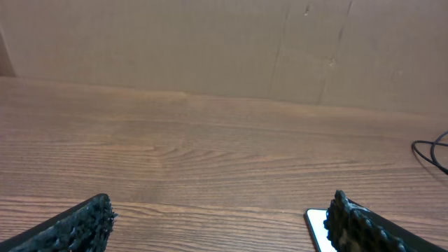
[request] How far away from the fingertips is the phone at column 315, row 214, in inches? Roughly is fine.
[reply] 10 inches in a straight line.
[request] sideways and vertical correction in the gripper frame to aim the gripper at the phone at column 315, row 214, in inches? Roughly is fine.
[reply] It's 5 inches right and 6 inches down.
